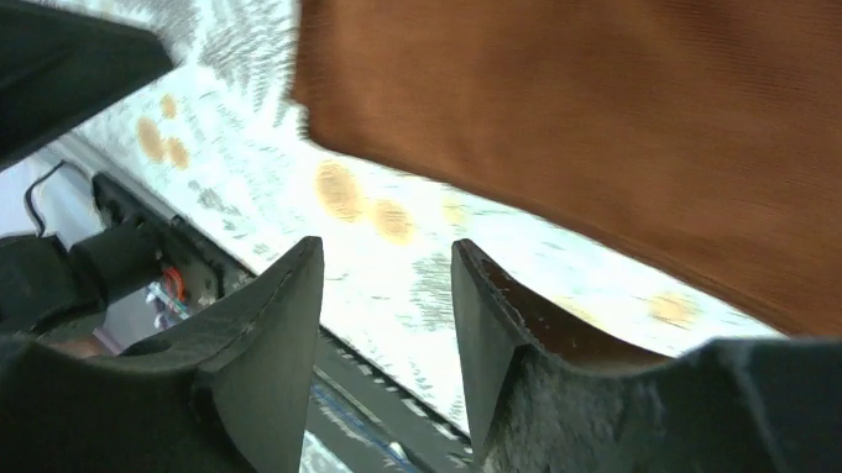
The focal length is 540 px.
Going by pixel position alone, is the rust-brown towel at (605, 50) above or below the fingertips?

The rust-brown towel at (605, 50) appears above the fingertips in the image.

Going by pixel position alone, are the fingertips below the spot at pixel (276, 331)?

No.

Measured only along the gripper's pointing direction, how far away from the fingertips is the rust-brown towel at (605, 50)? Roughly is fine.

In the pointing direction, the distance still to close between the jaws and the rust-brown towel at (605, 50) is 7 centimetres.

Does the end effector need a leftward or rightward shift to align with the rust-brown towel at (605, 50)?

The rust-brown towel at (605, 50) is positioned to the gripper's right.

